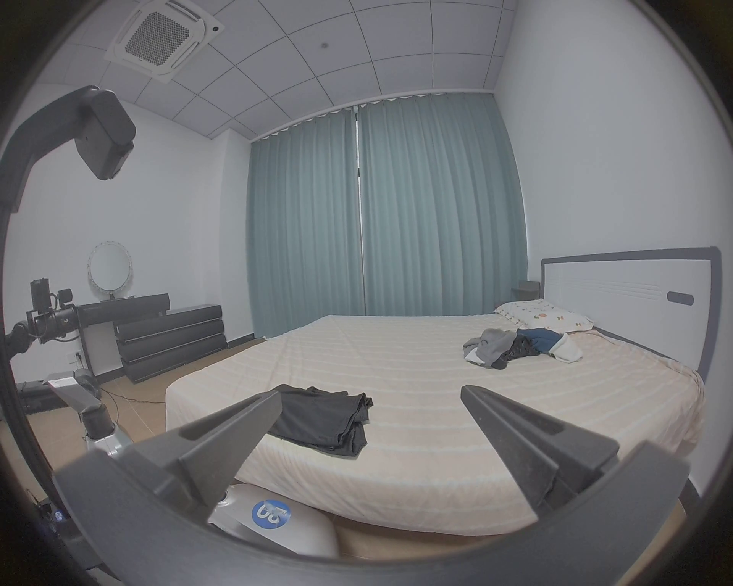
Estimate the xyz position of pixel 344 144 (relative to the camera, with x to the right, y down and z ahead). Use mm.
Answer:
(-246, -1713, 1948)

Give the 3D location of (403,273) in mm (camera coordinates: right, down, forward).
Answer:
(373, -197, 1949)

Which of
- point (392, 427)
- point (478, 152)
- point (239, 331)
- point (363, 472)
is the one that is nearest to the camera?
point (363, 472)

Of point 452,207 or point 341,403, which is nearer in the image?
point 341,403

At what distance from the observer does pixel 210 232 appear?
2.019 meters

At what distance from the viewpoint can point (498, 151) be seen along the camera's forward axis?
61.14 inches

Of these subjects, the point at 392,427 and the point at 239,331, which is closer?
the point at 392,427

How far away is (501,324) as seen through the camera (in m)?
1.177

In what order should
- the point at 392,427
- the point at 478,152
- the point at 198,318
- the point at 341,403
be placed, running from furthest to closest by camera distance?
the point at 198,318, the point at 478,152, the point at 341,403, the point at 392,427

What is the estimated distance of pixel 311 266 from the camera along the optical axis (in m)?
2.188

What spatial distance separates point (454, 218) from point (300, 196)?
1.730m

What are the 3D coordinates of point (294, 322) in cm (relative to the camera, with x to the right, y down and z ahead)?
(-86.5, 34.8, 232.7)

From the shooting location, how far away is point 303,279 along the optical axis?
2.236 metres

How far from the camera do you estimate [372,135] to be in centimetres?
186.3

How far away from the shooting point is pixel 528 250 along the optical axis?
1603mm

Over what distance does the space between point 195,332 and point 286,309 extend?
1.107m

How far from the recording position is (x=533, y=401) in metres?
0.413

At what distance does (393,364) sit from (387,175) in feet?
6.159

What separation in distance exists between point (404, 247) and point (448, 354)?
1.305 meters

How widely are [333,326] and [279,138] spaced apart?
8.702 feet

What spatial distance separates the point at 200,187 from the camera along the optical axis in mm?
1947

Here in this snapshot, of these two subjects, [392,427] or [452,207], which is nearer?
[392,427]

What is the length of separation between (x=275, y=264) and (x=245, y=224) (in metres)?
0.779
